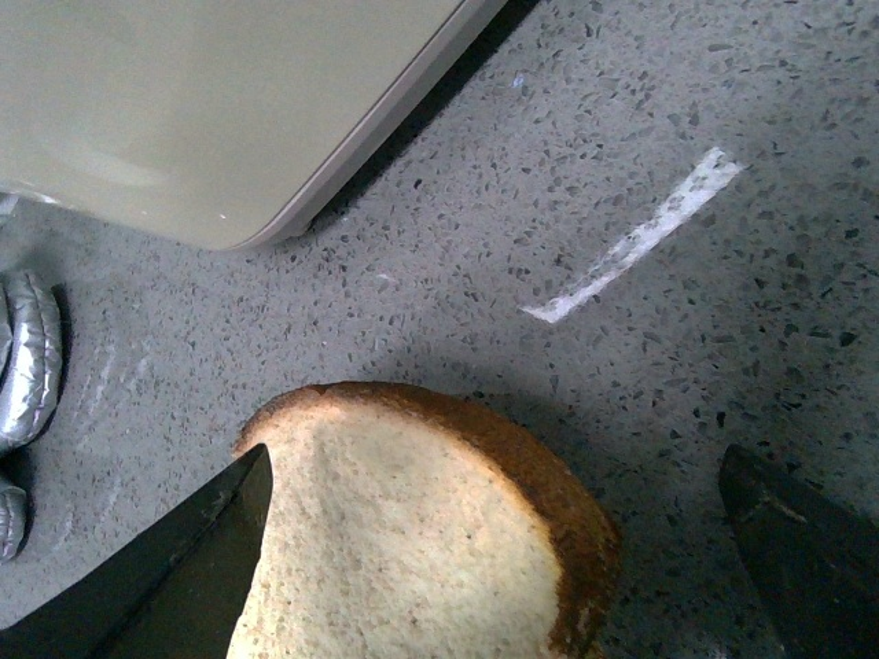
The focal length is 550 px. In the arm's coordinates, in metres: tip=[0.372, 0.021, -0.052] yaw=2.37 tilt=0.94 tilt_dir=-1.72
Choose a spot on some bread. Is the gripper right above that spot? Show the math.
Bread: at (411, 534)
Going straight down, the gripper lands at: (483, 458)
Offset right in the picture ≈ -0.012 m
Offset up in the picture ≈ -0.014 m
Picture right, in the arm's axes = (cos(yaw), sin(yaw)) = (cos(2.37), sin(2.37)) = (-0.717, 0.697)
Picture up, in the arm's axes = (-sin(yaw), cos(yaw)) = (-0.697, -0.717)
Move = offset right * picture right + offset up * picture up = -0.012 * (-0.717, 0.697) + (-0.014) * (-0.697, -0.717) = (0.018, 0.002) m
Target = tip + move = (0.372, 0.021) + (0.018, 0.002) = (0.390, 0.023) m
Length of the move = sqrt(0.018^2 + 0.002^2) = 0.018 m
Lined up (within 0.02 m)? 0.018 < 0.02, so yes
